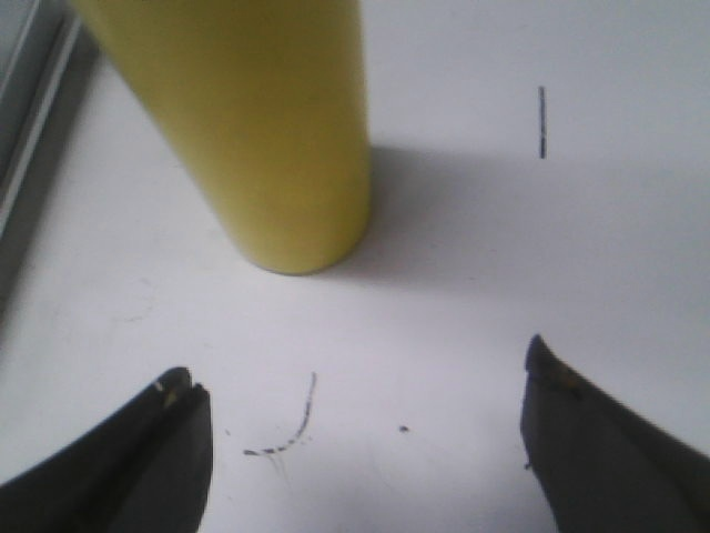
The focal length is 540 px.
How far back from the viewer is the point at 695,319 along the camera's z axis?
0.207 m

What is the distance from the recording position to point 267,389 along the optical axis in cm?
20.0

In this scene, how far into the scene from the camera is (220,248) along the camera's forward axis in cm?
22.3

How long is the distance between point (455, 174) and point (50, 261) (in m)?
0.171

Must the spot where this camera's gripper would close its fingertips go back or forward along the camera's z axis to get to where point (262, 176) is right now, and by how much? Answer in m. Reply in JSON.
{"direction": "forward", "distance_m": 0.033}

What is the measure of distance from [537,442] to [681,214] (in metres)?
0.161

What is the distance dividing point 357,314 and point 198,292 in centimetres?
6.4

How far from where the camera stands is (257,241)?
0.192 metres

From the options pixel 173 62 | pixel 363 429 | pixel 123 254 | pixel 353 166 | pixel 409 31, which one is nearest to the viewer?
pixel 173 62

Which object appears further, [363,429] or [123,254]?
[123,254]

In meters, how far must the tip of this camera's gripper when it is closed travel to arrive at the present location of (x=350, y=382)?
0.085

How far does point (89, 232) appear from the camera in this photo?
0.228 metres

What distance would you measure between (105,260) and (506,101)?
0.186 m

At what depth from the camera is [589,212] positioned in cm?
22.6

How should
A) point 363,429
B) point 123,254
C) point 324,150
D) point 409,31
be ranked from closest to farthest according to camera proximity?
point 324,150 → point 363,429 → point 123,254 → point 409,31

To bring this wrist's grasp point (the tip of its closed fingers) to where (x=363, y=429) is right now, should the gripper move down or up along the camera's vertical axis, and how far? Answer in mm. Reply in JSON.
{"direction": "down", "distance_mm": 30}

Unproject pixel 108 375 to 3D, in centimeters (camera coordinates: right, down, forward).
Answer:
(-9.0, 4.5, 20.4)

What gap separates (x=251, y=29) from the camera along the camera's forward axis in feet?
0.342

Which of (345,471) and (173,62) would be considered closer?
(173,62)

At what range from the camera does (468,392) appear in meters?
0.198

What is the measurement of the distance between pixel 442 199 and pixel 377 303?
0.176 feet

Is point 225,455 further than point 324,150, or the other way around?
point 225,455

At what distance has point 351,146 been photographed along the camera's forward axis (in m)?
0.163

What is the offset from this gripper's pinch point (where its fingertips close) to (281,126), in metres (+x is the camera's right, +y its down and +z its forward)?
(-0.020, -0.063, 0.015)

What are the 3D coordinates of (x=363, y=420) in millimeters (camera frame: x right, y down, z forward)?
(4, 59, 195)

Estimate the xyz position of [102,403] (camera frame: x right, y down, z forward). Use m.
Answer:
(-0.090, 0.054, 0.199)

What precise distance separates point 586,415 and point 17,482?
8.4cm
